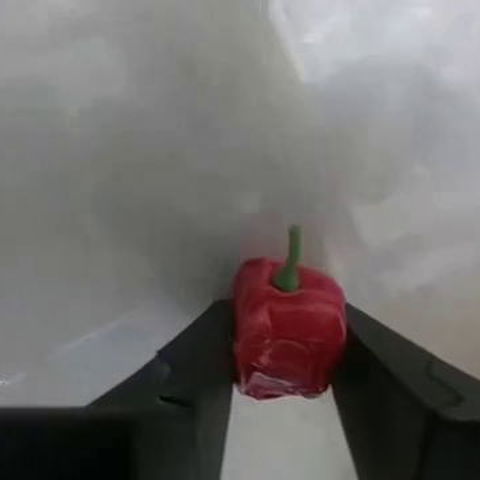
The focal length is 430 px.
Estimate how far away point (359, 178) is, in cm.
9.8
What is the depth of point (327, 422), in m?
0.142
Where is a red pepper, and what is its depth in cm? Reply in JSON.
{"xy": [288, 331], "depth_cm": 8.6}
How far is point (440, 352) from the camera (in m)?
0.133
